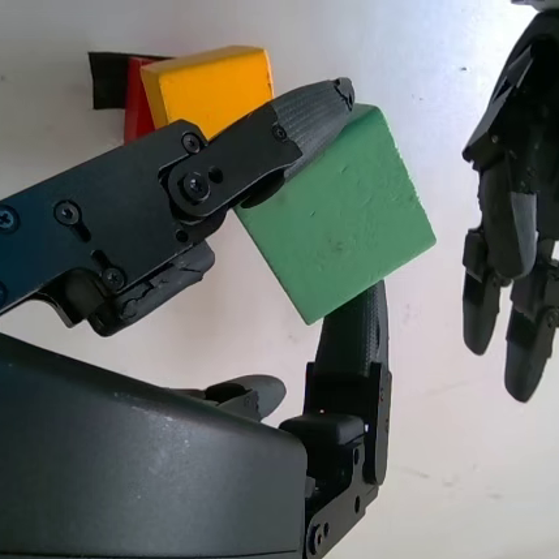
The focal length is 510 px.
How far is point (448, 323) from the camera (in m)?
0.463
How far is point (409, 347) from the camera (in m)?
0.461
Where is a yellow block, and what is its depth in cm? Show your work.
Position in the image: (210, 81)
Endpoints: (149, 107), (272, 81)
Apparent size = sqrt((272 - 149)^2 + (107 - 81)^2) = 126 px
True size: about 5.5 cm
Depth = focal length * true size / apparent size = 510 * 5.5 / 126 = 22.3 cm
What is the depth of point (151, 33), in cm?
28.3
